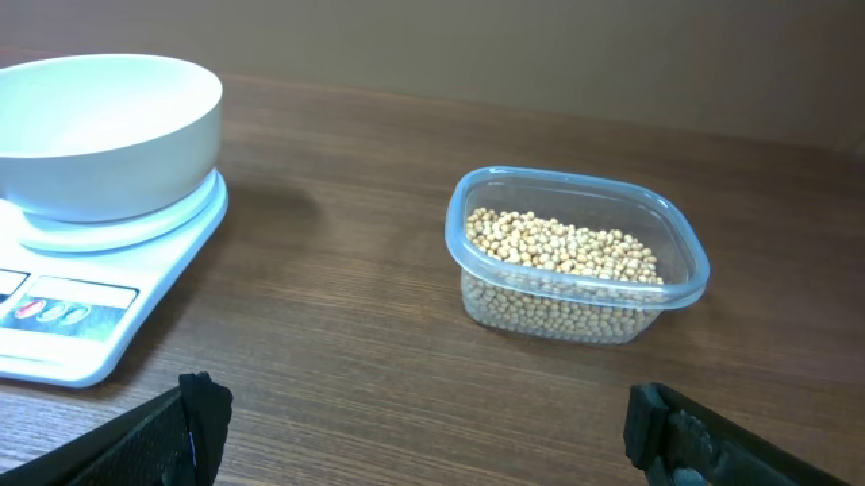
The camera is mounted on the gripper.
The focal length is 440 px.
Q: Looking at the image, is the white bowl at <110, 115> to the left or to the right of the gripper's fingertips?
A: right B: left
A: B
Q: If we drive the gripper forward 49 cm, do the fingertips go past the point where they'd be even with the white bowl at <110, 115>?
A: Yes B: No
A: A
Q: Based on the image, should the gripper go left or right to retreat from the white scale at <88, 272>?
A: right B: left
A: A
Q: Toward the white bowl at <110, 115> in the image: is the white scale at <88, 272> moved up or down?
A: down B: up
A: B
